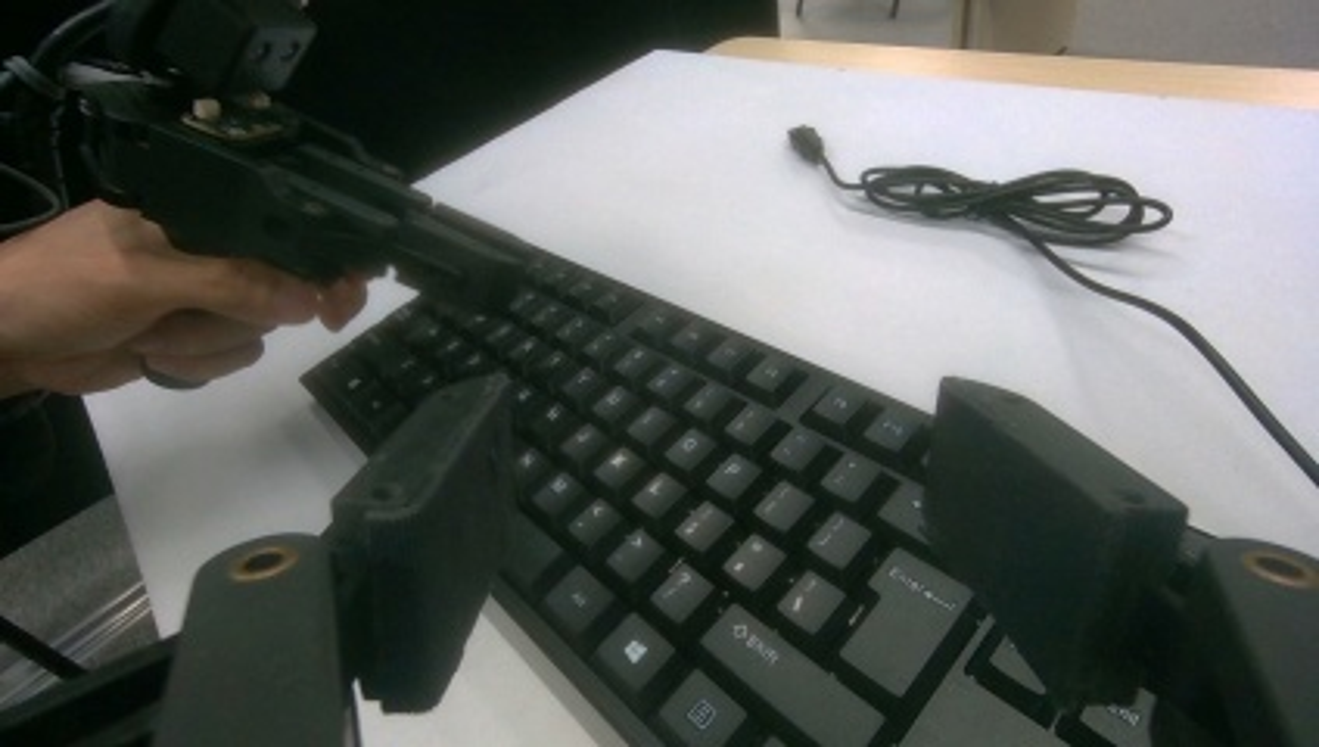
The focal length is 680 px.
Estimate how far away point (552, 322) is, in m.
0.287
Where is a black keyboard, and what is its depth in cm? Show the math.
Pixel: (726, 583)
Opposite edges: (581, 688), (898, 403)
Span in pixels = sqrt((898 - 581)^2 + (688 - 403)^2) = 426 px
Actual span: about 12.6 cm
Depth = focal length * actual span / span in pixels = 680 * 12.6 / 426 = 20.1 cm
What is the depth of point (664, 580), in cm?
19.1
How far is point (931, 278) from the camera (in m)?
0.288
